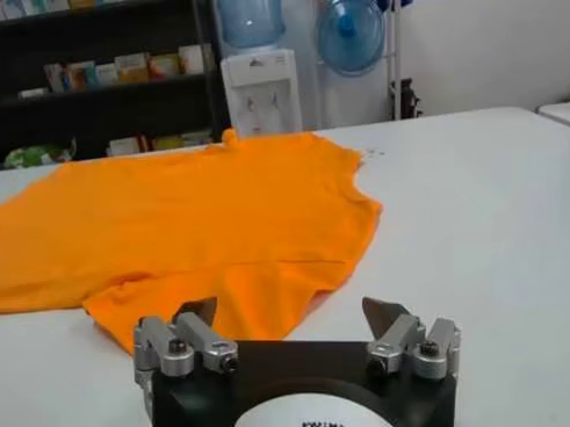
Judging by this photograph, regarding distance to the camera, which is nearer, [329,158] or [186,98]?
[329,158]

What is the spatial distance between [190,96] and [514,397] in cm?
190.1

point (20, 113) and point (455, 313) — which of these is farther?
point (20, 113)

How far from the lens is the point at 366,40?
1.414 meters

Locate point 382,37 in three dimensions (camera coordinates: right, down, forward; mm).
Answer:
(369, -666, 1450)

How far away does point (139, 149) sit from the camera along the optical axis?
1924mm

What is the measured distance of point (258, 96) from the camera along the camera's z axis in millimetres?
1565

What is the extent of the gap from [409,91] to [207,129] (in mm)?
999

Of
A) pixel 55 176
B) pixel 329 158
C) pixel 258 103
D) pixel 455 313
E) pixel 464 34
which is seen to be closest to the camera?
pixel 455 313

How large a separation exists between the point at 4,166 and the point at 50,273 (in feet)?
6.278

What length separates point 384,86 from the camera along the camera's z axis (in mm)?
1876

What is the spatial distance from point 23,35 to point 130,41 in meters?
0.514

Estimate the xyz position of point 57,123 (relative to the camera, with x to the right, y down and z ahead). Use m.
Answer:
(-1.183, -0.467, 1.927)

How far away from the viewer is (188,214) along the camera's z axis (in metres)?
0.455

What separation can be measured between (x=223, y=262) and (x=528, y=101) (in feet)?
6.979

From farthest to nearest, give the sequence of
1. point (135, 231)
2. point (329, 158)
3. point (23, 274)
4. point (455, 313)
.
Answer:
1. point (329, 158)
2. point (135, 231)
3. point (23, 274)
4. point (455, 313)

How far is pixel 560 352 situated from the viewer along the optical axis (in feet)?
0.731

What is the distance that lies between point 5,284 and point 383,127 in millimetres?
590

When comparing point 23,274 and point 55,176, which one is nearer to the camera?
point 23,274

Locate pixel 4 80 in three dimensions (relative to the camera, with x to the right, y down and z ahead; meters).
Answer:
(-1.419, -0.670, 1.859)

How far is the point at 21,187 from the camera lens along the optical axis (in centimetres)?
64.2

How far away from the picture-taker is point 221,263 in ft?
1.127

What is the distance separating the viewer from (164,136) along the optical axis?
1.957 metres
